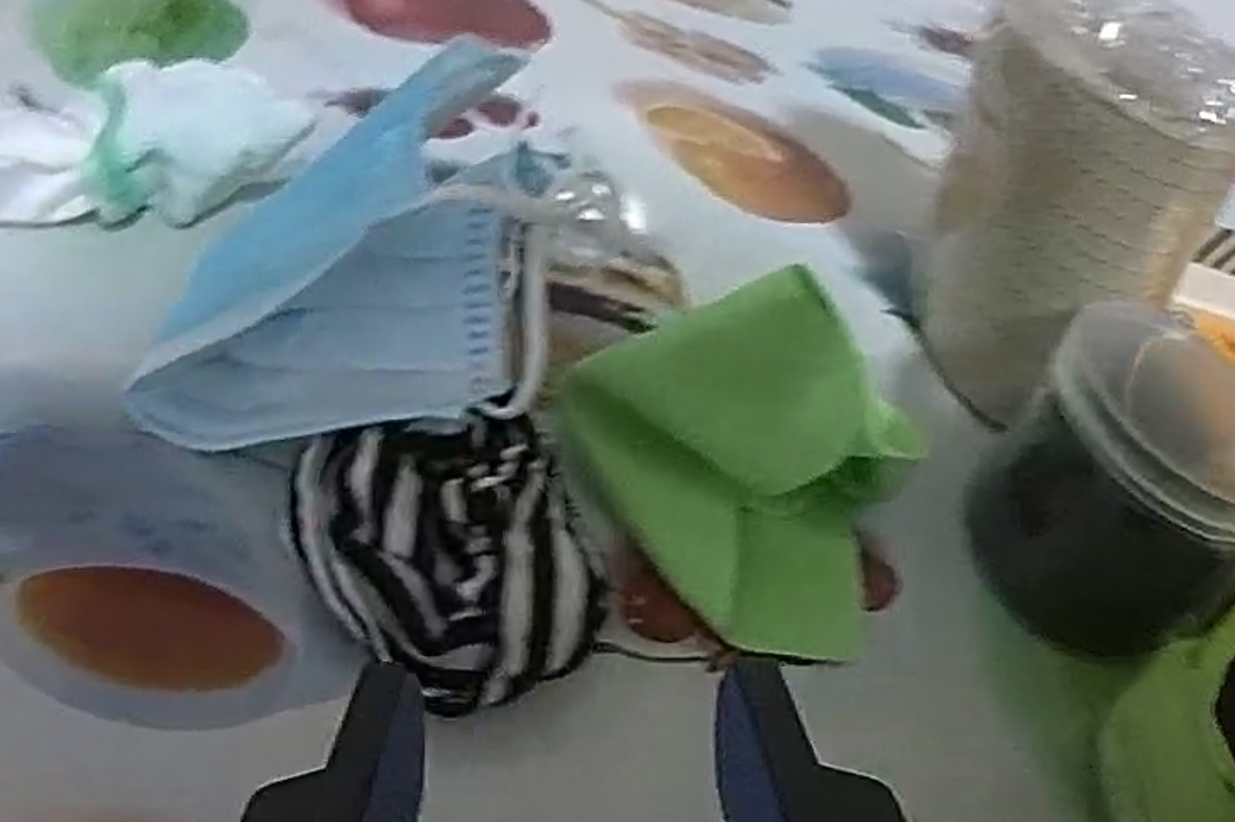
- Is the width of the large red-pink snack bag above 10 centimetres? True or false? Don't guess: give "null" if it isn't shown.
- null
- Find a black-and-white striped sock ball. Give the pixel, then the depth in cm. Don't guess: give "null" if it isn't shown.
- (454, 567), 18.1 centimetres
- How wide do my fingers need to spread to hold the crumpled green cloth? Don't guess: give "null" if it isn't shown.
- 5.8 centimetres.
